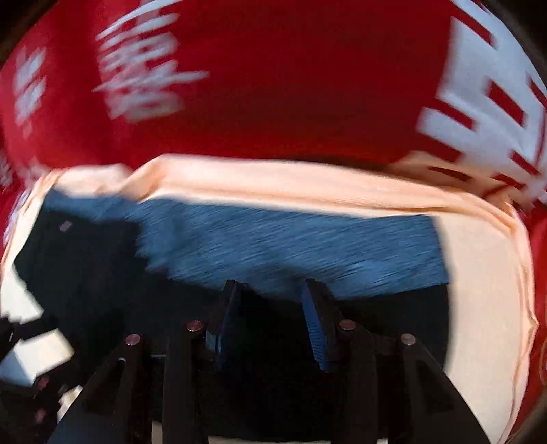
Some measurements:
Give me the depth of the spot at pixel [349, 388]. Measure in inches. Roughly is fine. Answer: 2
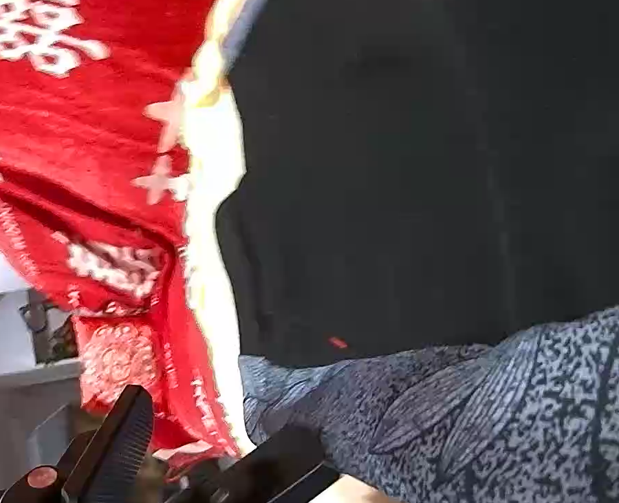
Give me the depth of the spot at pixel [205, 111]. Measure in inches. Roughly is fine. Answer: 20
